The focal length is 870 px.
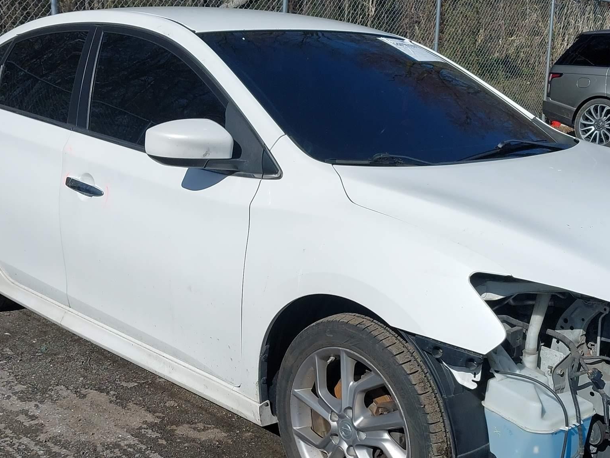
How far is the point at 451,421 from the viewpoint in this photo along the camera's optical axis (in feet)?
8.72

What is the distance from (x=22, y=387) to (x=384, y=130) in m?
2.23

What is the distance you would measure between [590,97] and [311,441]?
10564 mm

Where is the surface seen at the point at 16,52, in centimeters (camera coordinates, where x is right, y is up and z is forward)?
(-156, 95, 486)

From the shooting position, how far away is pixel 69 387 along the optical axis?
434cm

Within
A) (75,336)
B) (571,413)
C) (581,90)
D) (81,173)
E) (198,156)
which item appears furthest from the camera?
(581,90)

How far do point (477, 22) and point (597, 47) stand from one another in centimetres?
207

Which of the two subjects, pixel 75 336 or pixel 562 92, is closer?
pixel 75 336

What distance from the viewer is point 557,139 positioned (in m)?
4.15

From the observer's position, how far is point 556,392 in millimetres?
2667

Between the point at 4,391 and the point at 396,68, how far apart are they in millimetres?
2459

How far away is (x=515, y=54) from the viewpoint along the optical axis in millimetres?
14853

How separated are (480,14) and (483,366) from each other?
12054 millimetres

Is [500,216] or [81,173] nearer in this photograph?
[500,216]

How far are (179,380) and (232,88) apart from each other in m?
1.24

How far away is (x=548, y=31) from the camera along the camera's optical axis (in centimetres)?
1489

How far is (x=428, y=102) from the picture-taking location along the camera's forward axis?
393 centimetres

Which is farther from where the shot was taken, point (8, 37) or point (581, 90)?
point (581, 90)

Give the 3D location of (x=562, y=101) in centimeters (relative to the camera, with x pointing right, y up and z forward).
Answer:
(385, 190, 1291)

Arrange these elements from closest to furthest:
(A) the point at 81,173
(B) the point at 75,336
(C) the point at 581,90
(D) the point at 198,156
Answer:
(D) the point at 198,156, (A) the point at 81,173, (B) the point at 75,336, (C) the point at 581,90

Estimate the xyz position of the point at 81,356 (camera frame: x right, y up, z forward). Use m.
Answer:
(-1.21, -0.69, 4.74)

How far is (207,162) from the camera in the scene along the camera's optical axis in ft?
11.1

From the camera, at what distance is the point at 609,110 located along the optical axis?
12.4m
